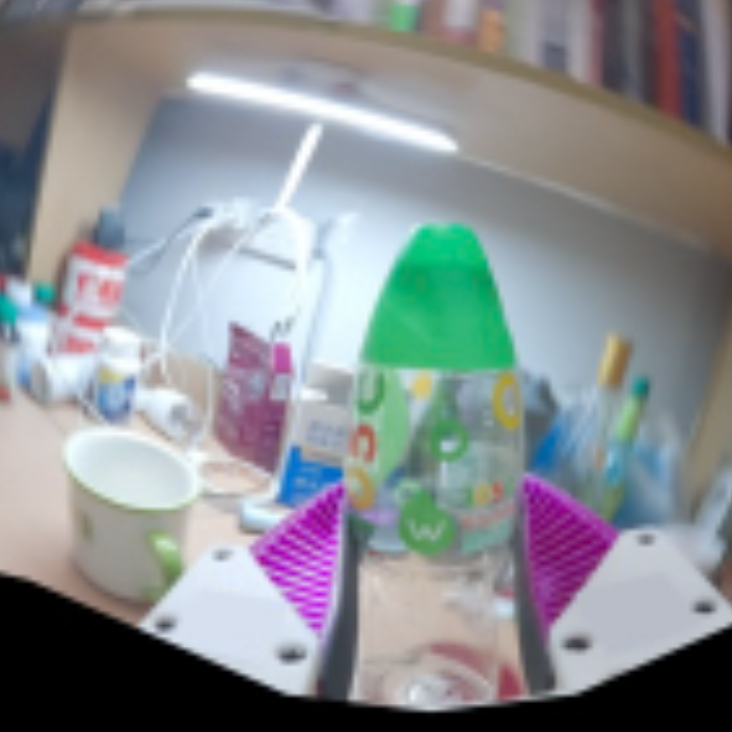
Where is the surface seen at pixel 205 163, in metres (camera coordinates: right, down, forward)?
(-0.301, -0.347, 0.721)

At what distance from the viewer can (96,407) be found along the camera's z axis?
46.5cm

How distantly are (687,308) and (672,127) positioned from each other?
475mm

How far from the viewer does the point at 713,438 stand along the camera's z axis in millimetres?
494

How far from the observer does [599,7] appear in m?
0.303

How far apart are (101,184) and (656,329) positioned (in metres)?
0.931

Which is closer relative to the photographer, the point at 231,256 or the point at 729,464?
the point at 729,464

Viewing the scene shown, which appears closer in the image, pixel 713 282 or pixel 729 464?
pixel 729 464

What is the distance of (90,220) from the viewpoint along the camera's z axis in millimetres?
591

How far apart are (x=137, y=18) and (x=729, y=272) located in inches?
38.47

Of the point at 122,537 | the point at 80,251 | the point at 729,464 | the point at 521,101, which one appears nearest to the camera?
the point at 122,537

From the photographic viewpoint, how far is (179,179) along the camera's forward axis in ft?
2.399

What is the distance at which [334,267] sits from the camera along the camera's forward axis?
705mm

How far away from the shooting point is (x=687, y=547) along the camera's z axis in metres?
0.315

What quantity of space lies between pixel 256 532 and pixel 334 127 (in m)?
0.617

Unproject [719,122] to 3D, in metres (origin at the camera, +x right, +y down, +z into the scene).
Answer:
(0.306, -0.205, 0.263)

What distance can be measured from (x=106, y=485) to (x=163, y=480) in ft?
0.151

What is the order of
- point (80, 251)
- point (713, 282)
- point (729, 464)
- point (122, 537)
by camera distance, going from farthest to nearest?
point (713, 282), point (80, 251), point (729, 464), point (122, 537)

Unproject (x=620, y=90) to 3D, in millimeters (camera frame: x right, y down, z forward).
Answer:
(232, -252, 316)

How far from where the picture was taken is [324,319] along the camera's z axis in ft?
2.344

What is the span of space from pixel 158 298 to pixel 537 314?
0.643 meters

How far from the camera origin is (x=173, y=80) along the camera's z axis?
0.521m
